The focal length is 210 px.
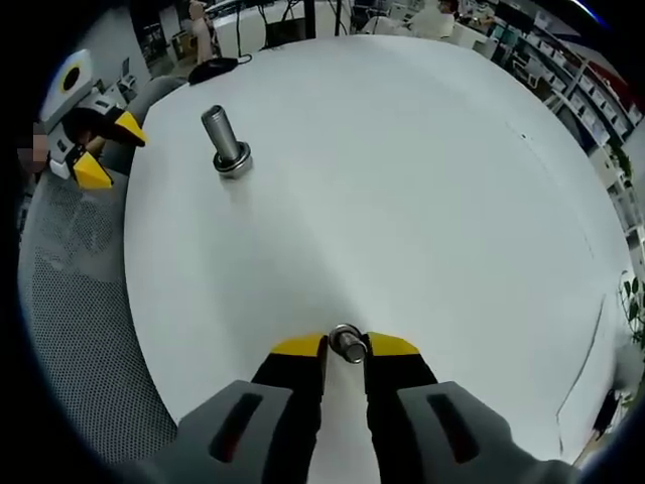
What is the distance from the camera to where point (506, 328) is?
127 millimetres

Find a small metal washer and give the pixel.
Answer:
(349, 344)

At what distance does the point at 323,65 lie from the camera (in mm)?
271

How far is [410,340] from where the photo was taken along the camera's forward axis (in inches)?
5.02

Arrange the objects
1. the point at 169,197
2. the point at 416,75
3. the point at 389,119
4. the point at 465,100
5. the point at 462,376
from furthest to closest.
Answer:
the point at 416,75
the point at 465,100
the point at 389,119
the point at 169,197
the point at 462,376

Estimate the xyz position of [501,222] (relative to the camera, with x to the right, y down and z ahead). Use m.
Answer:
(0.163, -0.018, 0.164)

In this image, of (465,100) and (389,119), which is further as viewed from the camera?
(465,100)

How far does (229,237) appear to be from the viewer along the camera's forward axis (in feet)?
0.500

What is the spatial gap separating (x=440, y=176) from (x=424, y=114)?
10.7 cm

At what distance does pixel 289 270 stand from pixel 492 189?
0.215 meters

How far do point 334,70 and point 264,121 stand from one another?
6.61 inches

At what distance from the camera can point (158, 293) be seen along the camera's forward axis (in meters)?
0.132

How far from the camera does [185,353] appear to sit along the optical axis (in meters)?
0.117

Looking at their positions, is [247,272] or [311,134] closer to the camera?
[247,272]

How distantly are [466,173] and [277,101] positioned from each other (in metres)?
0.238

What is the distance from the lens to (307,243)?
0.152 m

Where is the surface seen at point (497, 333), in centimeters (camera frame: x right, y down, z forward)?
(13.3, 7.7, 12.6)

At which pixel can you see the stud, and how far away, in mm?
(224, 139), 139 mm

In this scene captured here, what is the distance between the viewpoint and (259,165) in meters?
0.179
